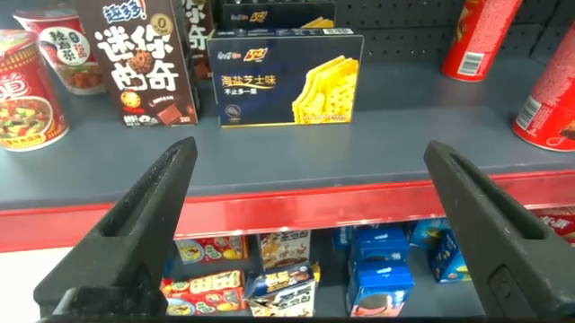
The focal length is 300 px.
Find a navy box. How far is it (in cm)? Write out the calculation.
Location: (288, 81)
Opposite edges: (212, 80), (359, 74)
Apparent size = sqrt((359 - 212)^2 + (80 - 74)^2) = 147 px
Physical size: about 14.9 cm
Depth = focal length * physical size / apparent size = 300 * 14.9 / 147 = 30.4 cm
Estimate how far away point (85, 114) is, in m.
0.33
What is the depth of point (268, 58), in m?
0.28
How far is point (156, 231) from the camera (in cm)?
8.8
